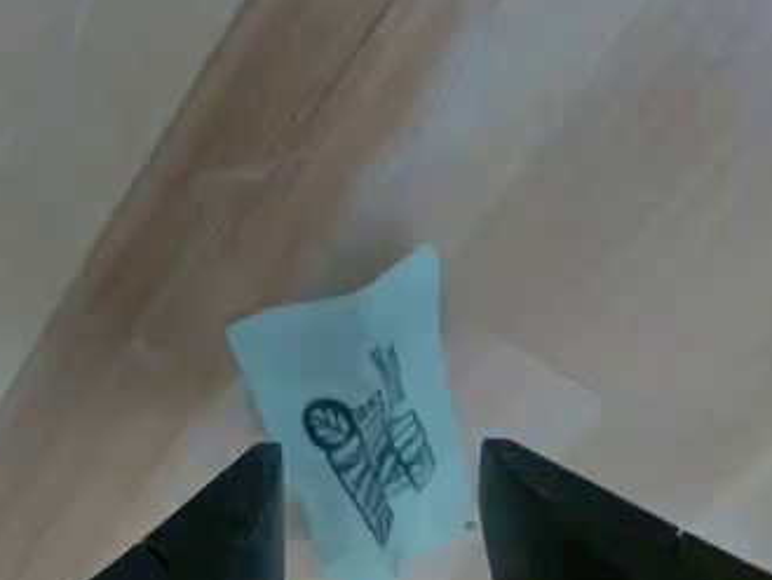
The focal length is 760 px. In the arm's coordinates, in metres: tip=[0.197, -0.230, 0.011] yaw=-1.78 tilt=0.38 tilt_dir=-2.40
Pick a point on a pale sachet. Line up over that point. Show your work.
Pale sachet: pixel (348, 407)
Where the gripper would land: (349, 418)
Gap right in the image ≈ 0.000 m
Gap up in the image ≈ 0.002 m
Image right, in the arm's axes = (cos(yaw), sin(yaw)) = (cos(-1.78), sin(-1.78)) = (-0.208, -0.978)
Image up, in the arm's axes = (-sin(yaw), cos(yaw)) = (0.978, -0.208)
Move = gap right * image right + gap up * image up = 0.000 * (-0.208, -0.978) + 0.002 * (0.978, -0.208) = (0.002, 0.000) m
New position = tip + move = (0.197, -0.230) + (0.002, 0.000) = (0.199, -0.230) m
Length of the move = sqrt(0.002^2 + 0.000^2) = 0.002 m
Lined up before the move (within 0.02 m)? 0.002 < 0.02, so yes
